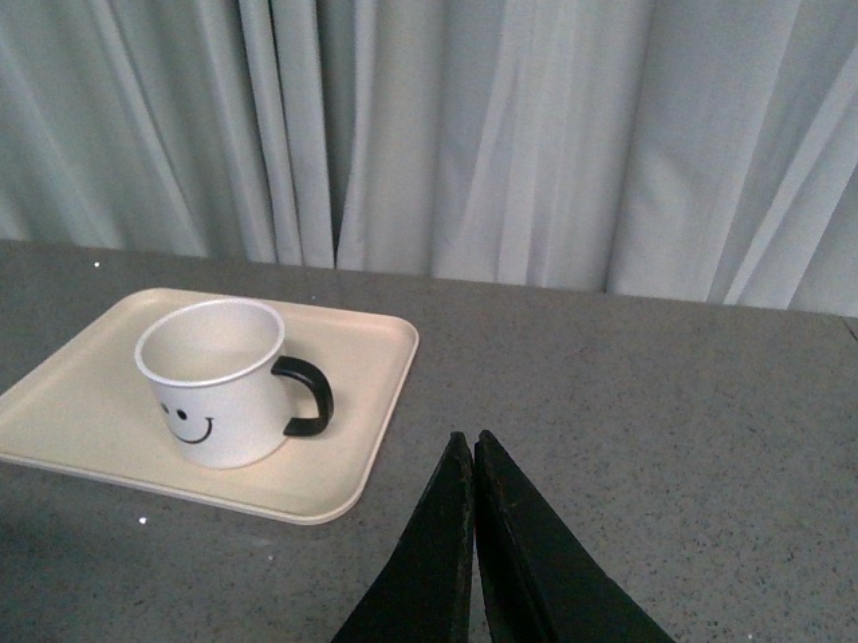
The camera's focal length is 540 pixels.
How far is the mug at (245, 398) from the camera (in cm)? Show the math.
Physical span ≈ 11.5 cm
Opposite edges: (197, 304), (272, 451)
Span in the image = √((272 - 197)² + (451 - 304)²) = 165 px
Distance = focal length · physical span / span in the image = 540 · 11.5 / 165 = 37.6 cm
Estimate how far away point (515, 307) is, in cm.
54.9
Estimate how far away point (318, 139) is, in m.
0.522
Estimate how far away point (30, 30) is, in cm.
52.3
